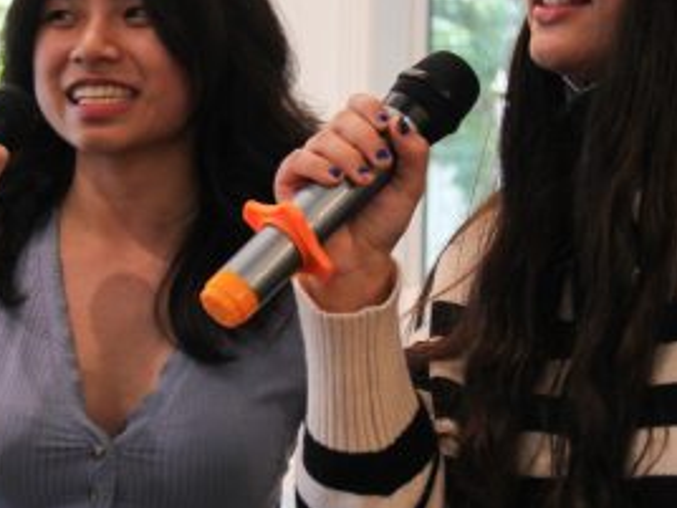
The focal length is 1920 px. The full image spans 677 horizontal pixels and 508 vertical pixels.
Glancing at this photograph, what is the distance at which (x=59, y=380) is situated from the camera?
1.77 m

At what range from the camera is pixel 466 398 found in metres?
1.38

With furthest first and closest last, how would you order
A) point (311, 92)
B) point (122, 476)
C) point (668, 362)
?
point (311, 92), point (122, 476), point (668, 362)

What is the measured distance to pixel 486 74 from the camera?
479 cm

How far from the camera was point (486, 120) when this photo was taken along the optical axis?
474 cm

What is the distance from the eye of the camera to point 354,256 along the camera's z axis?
1.33m

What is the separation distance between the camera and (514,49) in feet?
4.95

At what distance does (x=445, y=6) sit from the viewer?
4.83 meters

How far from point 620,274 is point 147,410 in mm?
599

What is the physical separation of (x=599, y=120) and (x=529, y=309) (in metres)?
0.15

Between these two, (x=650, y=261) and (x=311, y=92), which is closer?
(x=650, y=261)

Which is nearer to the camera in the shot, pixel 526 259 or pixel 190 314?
pixel 526 259

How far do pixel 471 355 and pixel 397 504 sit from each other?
13 centimetres

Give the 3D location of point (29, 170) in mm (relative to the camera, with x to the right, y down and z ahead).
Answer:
(-317, -85, 1956)

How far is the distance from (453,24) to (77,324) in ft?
10.2

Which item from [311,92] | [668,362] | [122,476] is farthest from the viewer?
[311,92]

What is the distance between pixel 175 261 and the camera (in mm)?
1875

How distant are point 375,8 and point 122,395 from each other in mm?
2958

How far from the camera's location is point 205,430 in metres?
1.75

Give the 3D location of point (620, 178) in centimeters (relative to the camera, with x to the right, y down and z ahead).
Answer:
(19, -5, 132)

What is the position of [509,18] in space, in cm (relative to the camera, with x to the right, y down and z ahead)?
(42, -59, 477)

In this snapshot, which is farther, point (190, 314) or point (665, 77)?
point (190, 314)

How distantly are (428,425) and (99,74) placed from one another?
598 mm
